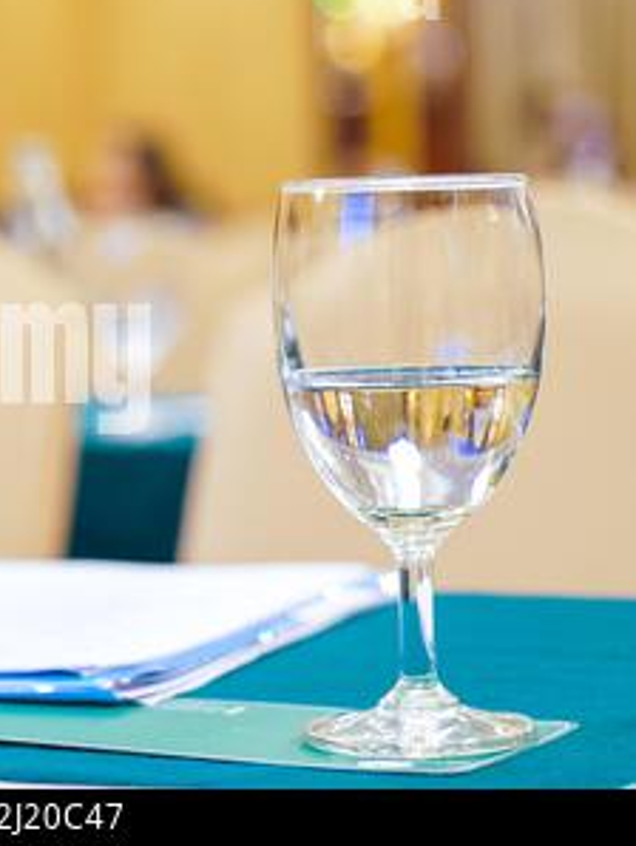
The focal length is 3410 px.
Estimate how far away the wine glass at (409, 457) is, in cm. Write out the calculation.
Edge pixels: (409, 176), (409, 759)
Physical size ≈ 19.0 cm
Size in the image = 759 − 176 = 583 px
Distance from the camera = focal length × physical size ÷ size in the image = 3410 × 19.0 ÷ 583 = 111.1 cm
